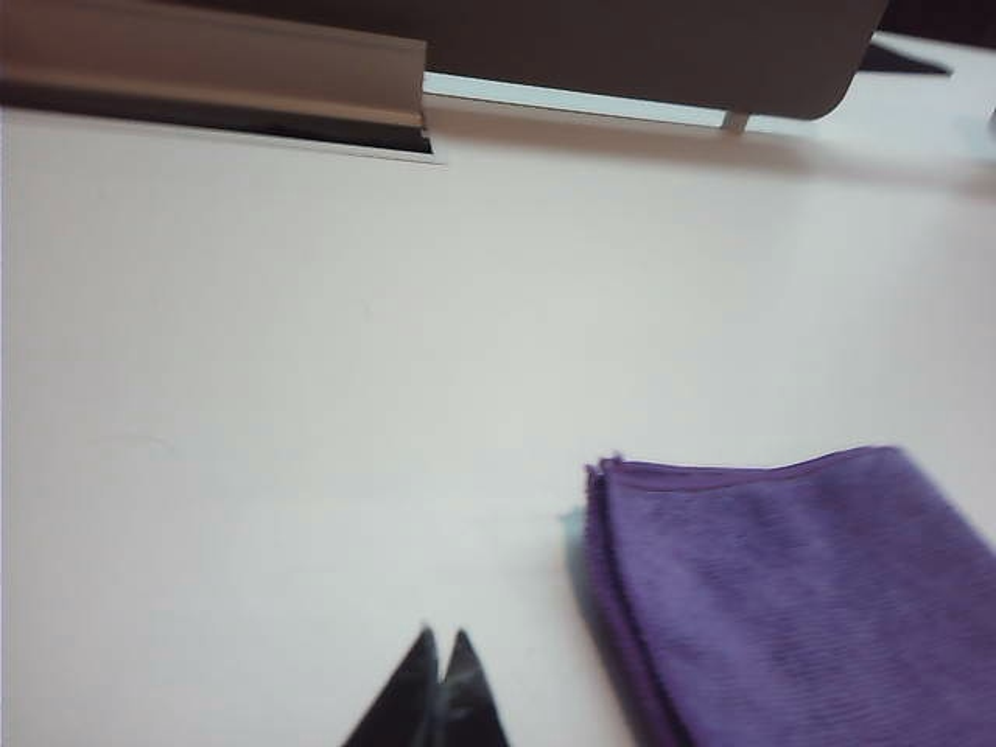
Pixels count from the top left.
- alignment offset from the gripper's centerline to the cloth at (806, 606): 10.9 centimetres right and 10.6 centimetres down
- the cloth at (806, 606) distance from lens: 24.1 centimetres
